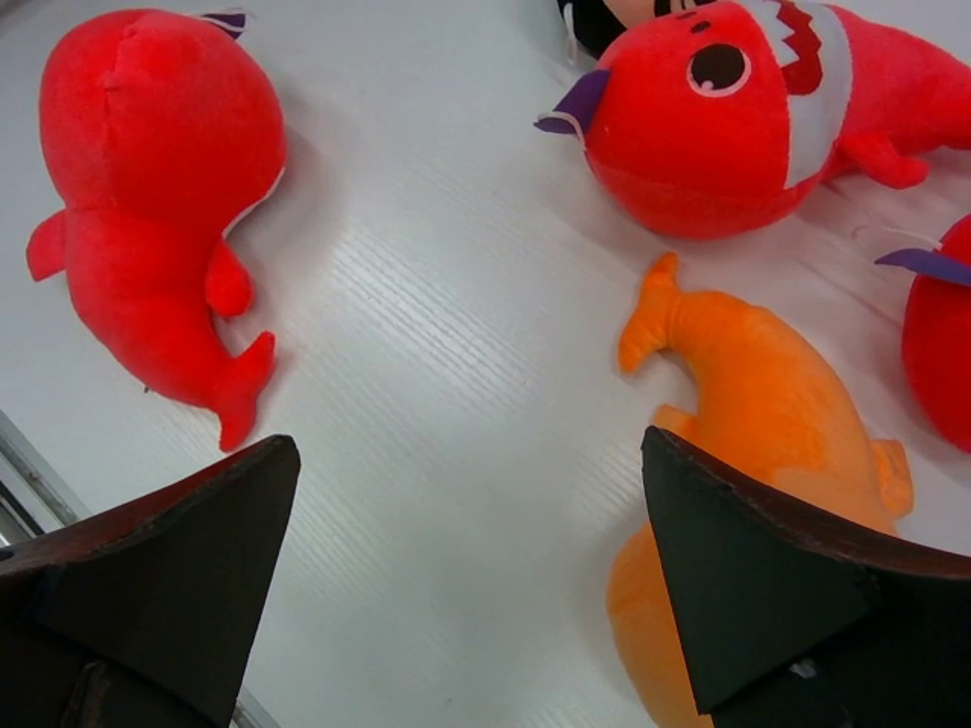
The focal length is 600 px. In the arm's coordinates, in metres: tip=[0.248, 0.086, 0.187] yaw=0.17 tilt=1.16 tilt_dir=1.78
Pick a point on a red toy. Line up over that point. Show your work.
Red toy: at (163, 143)
Spot straight below the gripper: (508, 497)
Error right in the image: about -0.152 m
Error up in the image: about 0.157 m
Image right, in the arm's axes = (cos(yaw), sin(yaw)) = (cos(0.17), sin(0.17)) = (0.986, 0.169)
Image up, in the arm's axes = (-sin(yaw), cos(yaw)) = (-0.169, 0.986)
Move = error right * image right + error up * image up = -0.152 * (0.986, 0.169) + 0.157 * (-0.169, 0.986) = (-0.176, 0.129) m
New position = tip + move = (0.248, 0.086) + (-0.176, 0.129) = (0.072, 0.215) m
Length of the move = sqrt((-0.176)^2 + 0.129^2) = 0.218 m
Already lined up (within 0.02 m)? 0.218 >= 0.02, so no
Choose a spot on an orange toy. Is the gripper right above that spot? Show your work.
Orange toy: at (777, 416)
Spot straight below the gripper: (508, 497)
Error right in the image: about 0.114 m
Error up in the image: about 0.025 m
Image right, in the arm's axes = (cos(yaw), sin(yaw)) = (cos(0.17), sin(0.17)) = (0.986, 0.169)
Image up, in the arm's axes = (-sin(yaw), cos(yaw)) = (-0.169, 0.986)
Move = error right * image right + error up * image up = 0.114 * (0.986, 0.169) + 0.025 * (-0.169, 0.986) = (0.108, 0.044) m
New position = tip + move = (0.248, 0.086) + (0.108, 0.044) = (0.356, 0.130) m
Length of the move = sqrt(0.108^2 + 0.044^2) = 0.117 m
Lined up (within 0.02 m)? 0.117 >= 0.02, so no
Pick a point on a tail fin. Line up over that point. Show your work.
Tail fin: at (251, 370)
Spot straight below the gripper: (508, 497)
Error right in the image: about -0.135 m
Error up in the image: about 0.068 m
Image right, in the arm's axes = (cos(yaw), sin(yaw)) = (cos(0.17), sin(0.17)) = (0.986, 0.169)
Image up, in the arm's axes = (-sin(yaw), cos(yaw)) = (-0.169, 0.986)
Move = error right * image right + error up * image up = -0.135 * (0.986, 0.169) + 0.068 * (-0.169, 0.986) = (-0.145, 0.044) m
New position = tip + move = (0.248, 0.086) + (-0.145, 0.044) = (0.103, 0.130) m
Length of the move = sqrt((-0.145)^2 + 0.044^2) = 0.152 m
Already lined up (within 0.02 m)? 0.152 >= 0.02, so no
